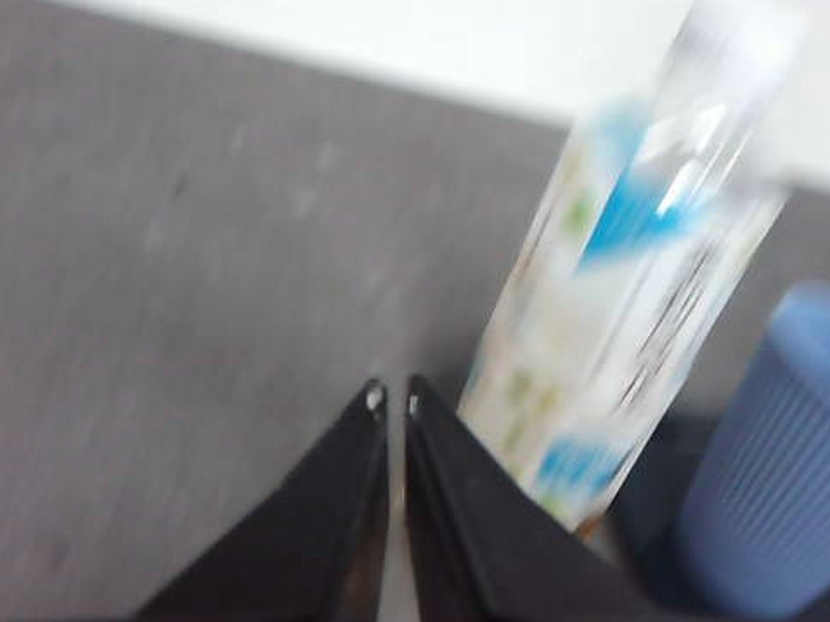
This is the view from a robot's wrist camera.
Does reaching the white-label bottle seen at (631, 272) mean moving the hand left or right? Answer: Easy: right.
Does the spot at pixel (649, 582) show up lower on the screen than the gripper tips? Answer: Yes.
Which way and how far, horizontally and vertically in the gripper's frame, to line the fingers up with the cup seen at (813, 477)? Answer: It's 14.9 centimetres right and 11.9 centimetres down in the gripper's frame.
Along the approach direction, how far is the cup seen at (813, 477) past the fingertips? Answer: 12.9 centimetres from the fingertips.
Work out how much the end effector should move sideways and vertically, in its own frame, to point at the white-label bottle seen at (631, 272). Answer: Shift 6.5 centimetres right and 2.2 centimetres down.
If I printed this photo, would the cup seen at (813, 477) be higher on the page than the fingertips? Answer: No.
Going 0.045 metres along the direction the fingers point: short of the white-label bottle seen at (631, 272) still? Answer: yes
